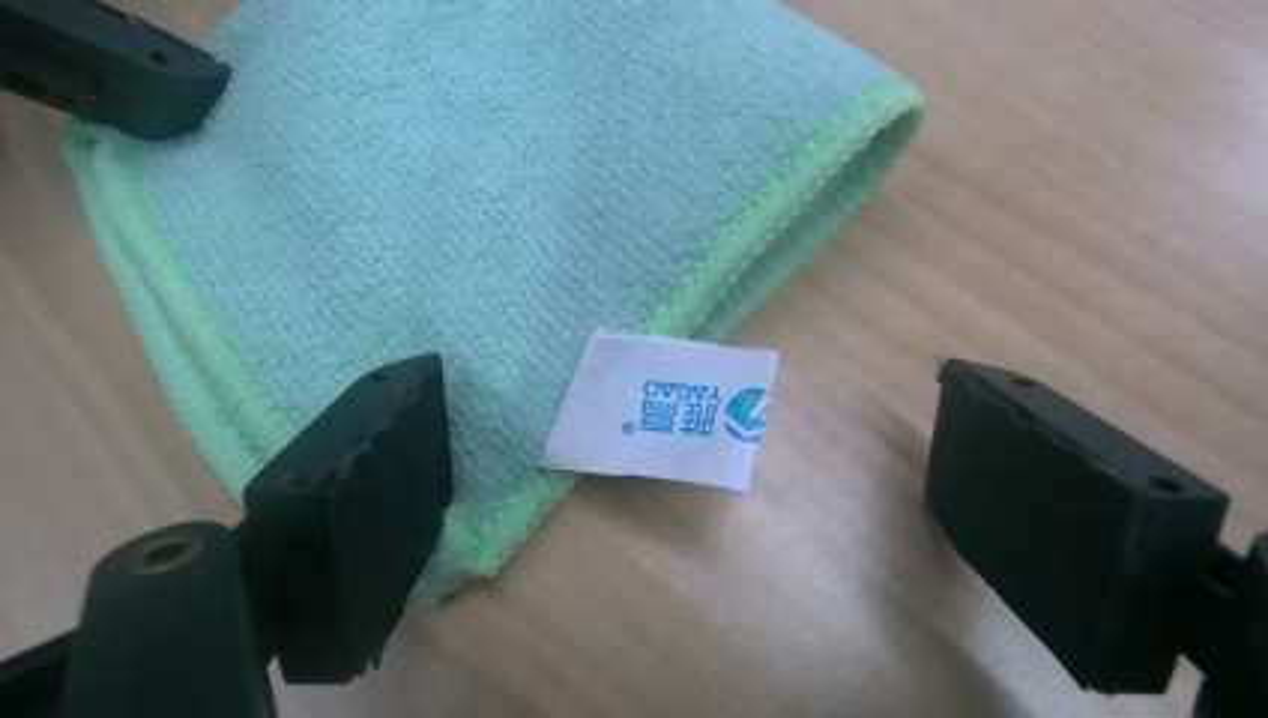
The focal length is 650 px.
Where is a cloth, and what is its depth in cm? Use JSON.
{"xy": [476, 180], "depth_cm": 10.2}
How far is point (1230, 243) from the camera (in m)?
0.121
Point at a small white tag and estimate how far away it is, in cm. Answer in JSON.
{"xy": [668, 399], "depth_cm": 9.7}
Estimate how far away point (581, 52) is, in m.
0.103
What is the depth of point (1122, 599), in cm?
6.1
